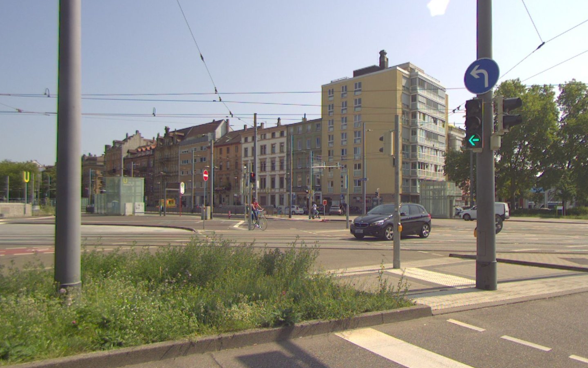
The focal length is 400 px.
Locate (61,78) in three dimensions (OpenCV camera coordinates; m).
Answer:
(-2.86, -1.24, 5.05)

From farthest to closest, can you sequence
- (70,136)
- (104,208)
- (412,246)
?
(104,208) → (412,246) → (70,136)

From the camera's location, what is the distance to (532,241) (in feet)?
49.1

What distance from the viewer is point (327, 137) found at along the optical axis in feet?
244

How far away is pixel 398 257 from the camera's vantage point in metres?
11.0

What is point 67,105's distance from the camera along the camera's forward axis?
16.9 ft

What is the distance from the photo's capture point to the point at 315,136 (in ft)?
250

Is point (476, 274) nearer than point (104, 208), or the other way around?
point (476, 274)

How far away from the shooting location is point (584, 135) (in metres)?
59.5

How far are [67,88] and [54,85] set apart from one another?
5.6 inches

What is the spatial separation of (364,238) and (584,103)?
59.7 m

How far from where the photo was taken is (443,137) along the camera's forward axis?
257 feet

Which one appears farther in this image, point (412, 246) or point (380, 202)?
point (380, 202)

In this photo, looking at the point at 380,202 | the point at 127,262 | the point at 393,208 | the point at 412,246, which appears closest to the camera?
the point at 127,262

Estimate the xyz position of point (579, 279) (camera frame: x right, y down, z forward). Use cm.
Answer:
(538, 173, 738)

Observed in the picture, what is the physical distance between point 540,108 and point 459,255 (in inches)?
2090

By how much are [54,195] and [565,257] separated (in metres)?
10.9

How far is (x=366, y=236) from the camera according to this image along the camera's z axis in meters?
17.0

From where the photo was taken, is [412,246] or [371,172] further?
[371,172]

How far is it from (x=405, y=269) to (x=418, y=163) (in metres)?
61.6

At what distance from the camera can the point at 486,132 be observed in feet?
22.4

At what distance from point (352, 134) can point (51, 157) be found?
219ft

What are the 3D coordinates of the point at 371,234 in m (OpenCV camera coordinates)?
(3.51, 2.20, 18.06)
